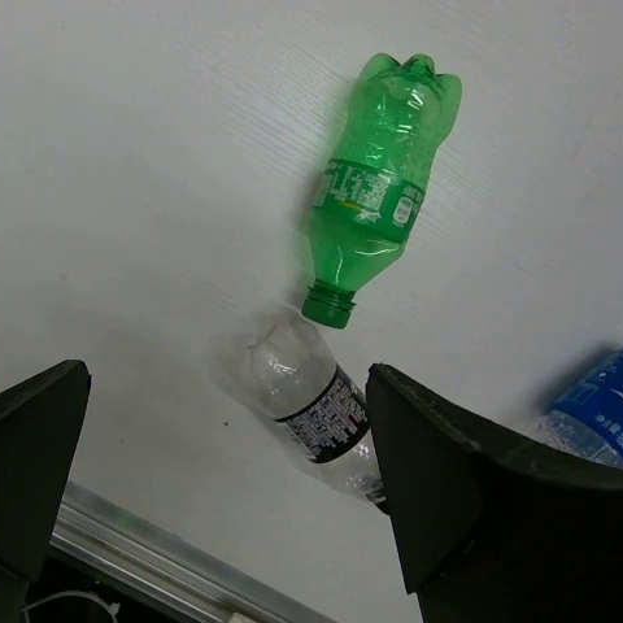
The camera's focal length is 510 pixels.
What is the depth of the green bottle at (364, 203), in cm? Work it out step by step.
Actual size: about 16.9 cm
Edges: (318, 320), (424, 55)
Size in the image = sqrt((424 - 318)^2 + (320 - 55)^2) = 285 px
Distance = focal length * actual size / size in the image = 510 * 16.9 / 285 = 30.2 cm
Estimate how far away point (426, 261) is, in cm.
34.8
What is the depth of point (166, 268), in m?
0.34
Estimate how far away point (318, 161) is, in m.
0.34
